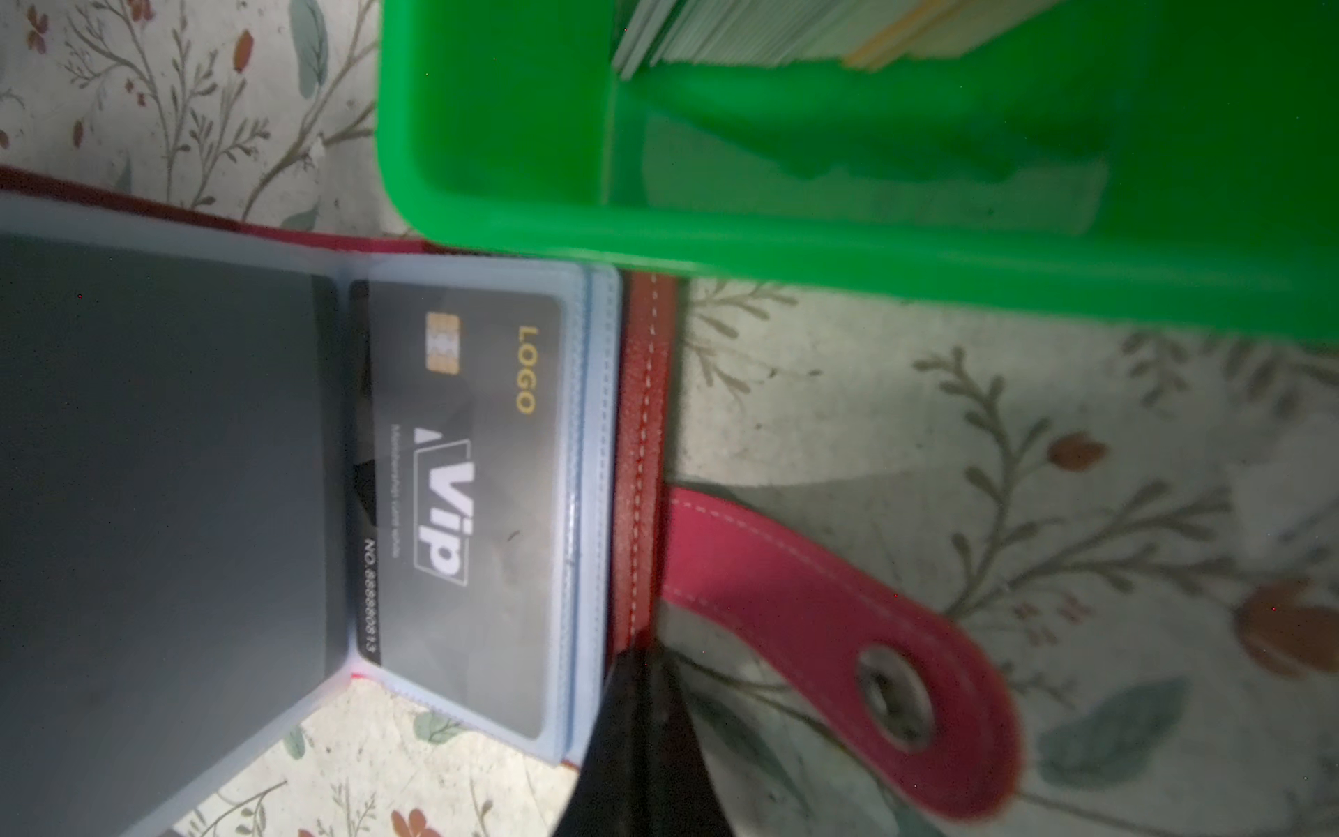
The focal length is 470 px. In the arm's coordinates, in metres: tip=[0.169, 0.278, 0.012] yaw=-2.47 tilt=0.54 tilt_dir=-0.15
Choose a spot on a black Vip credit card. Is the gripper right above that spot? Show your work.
Black Vip credit card: pixel (464, 499)
Going straight down, the gripper lands at: (647, 668)
Gap right in the image ≈ -0.035 m
Gap up in the image ≈ 0.033 m
Image right, in the arm's axes = (cos(yaw), sin(yaw)) = (cos(-2.47), sin(-2.47)) = (-0.783, -0.622)
Image up, in the arm's axes = (-sin(yaw), cos(yaw)) = (0.622, -0.783)
Move = gap right × image right + gap up × image up = -0.035 × (-0.783, -0.622) + 0.033 × (0.622, -0.783) = (0.048, -0.004) m
Target = tip + move = (0.169, 0.278) + (0.048, -0.004) = (0.217, 0.274) m
Distance to move = √(0.048² + (-0.004)²) = 0.048 m
Lined up (within 0.02 m)? 0.048 ≥ 0.02, so no
